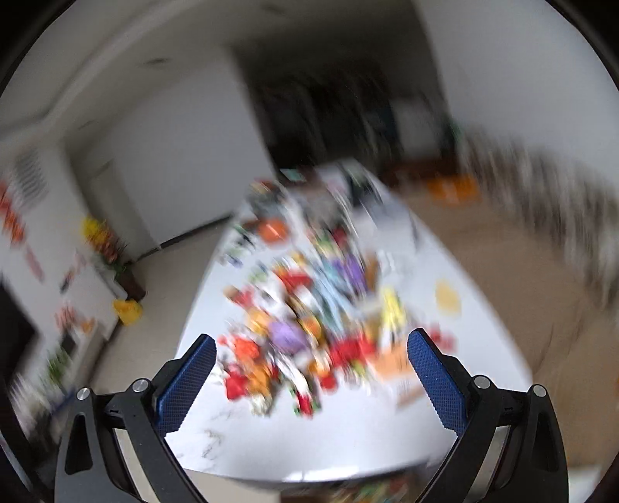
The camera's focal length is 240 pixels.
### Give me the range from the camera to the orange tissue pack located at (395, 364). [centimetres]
34.7 centimetres

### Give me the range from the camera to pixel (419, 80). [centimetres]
309.6 centimetres

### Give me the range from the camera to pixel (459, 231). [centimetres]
118.4 centimetres

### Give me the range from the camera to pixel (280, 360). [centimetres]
41.9 centimetres

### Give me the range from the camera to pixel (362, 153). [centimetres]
459.1 centimetres

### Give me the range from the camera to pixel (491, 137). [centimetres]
108.0 centimetres

